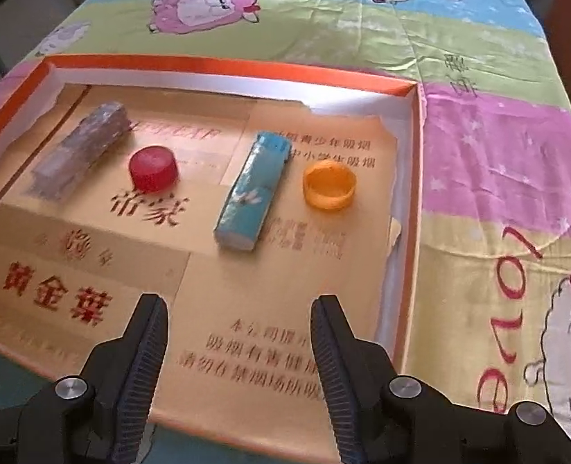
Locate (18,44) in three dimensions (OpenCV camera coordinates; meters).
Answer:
(-1.258, -0.878, 1.598)

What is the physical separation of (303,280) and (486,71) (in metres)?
0.255

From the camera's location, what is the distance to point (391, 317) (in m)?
0.201

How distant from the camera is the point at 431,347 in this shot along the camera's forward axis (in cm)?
20.0

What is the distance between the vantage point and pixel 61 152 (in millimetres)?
247

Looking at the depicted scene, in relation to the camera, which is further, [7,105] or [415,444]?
[7,105]

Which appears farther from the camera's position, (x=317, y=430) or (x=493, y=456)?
(x=317, y=430)

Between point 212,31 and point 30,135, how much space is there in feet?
0.627

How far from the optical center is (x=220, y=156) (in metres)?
0.268

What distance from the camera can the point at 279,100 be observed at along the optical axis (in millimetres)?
297

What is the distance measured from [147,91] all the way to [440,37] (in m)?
0.269

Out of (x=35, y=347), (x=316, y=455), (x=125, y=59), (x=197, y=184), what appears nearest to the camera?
(x=316, y=455)

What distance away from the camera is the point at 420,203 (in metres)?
0.207

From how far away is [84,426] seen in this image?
2.82 inches

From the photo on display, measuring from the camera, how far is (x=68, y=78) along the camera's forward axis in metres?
0.319

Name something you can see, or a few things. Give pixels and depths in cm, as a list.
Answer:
- cartoon-sheep cloth [514, 163]: 26.7 cm

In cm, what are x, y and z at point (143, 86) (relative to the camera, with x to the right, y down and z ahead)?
(-11.1, -11.4, 31.0)

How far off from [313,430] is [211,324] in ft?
0.237
